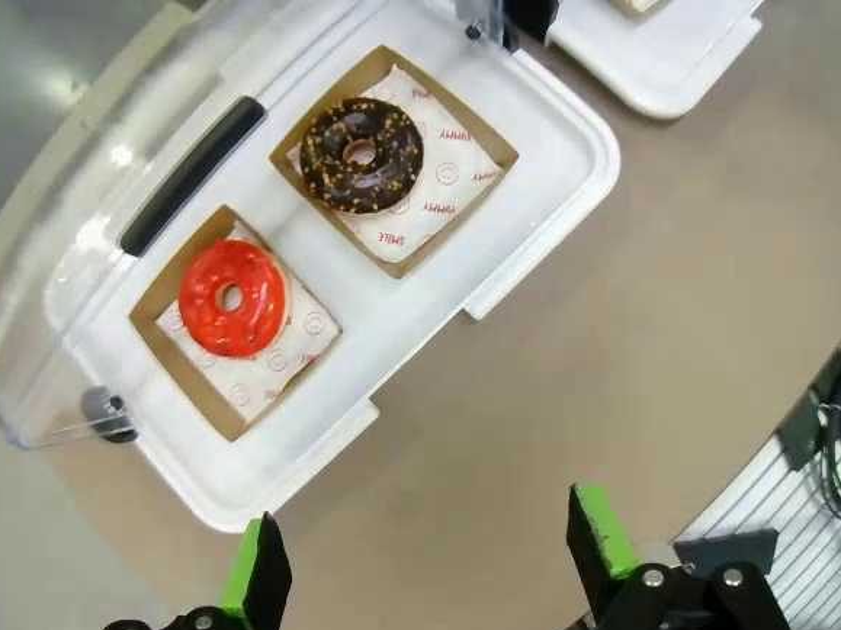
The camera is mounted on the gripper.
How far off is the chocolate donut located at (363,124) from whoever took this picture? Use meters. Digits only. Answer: 0.367
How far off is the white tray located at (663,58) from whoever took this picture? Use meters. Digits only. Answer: 0.346
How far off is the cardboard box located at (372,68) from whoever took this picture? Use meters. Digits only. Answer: 0.366
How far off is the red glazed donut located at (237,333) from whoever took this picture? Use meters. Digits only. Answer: 0.386
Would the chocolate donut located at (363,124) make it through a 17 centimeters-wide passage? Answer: Yep.
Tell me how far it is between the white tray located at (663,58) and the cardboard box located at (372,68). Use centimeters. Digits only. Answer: 24.6
